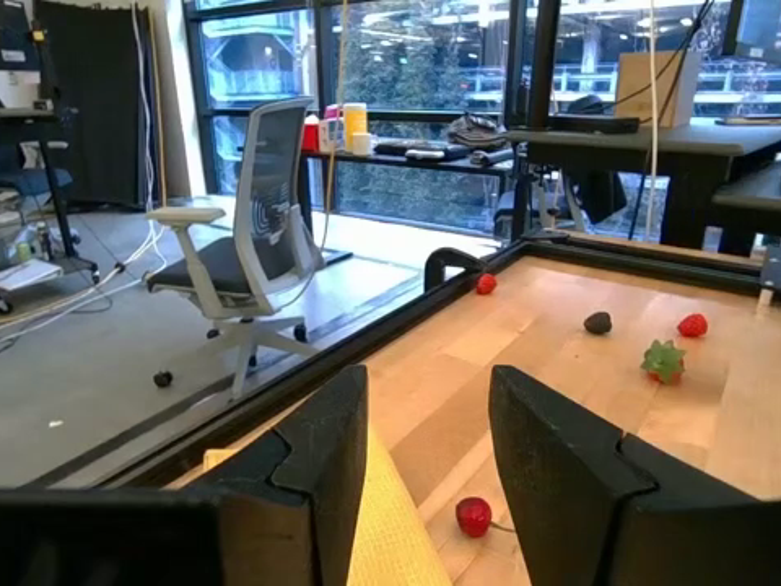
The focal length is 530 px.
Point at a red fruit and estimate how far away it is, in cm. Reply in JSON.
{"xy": [471, 510], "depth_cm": 31.5}
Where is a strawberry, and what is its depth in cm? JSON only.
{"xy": [485, 284], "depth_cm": 67.1}
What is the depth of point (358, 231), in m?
4.10
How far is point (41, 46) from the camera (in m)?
3.00
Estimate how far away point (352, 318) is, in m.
2.71
